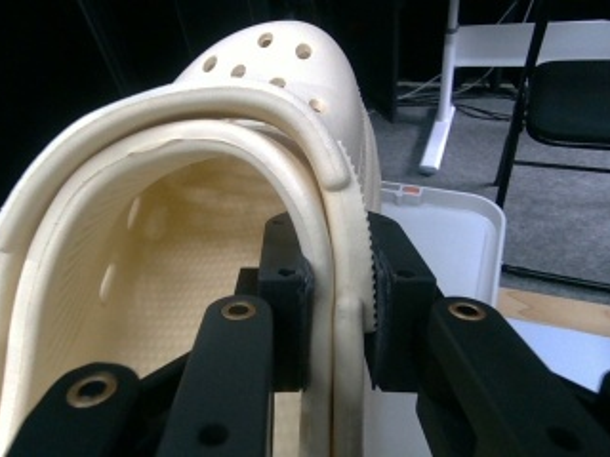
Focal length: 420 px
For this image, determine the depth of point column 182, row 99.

about 8.8 cm

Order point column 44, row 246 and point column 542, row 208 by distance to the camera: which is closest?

point column 44, row 246

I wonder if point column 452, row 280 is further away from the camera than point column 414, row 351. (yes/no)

yes

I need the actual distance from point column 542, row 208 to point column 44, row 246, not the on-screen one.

about 149.1 cm

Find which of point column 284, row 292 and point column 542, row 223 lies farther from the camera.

point column 542, row 223

